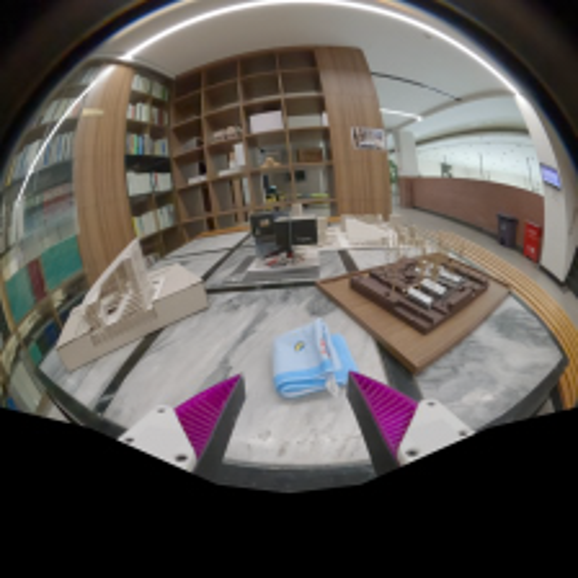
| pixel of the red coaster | Red coaster not found. |
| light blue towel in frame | 1. |
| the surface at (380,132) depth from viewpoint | 2.19 meters. |
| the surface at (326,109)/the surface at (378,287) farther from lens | The surface at (326,109). |
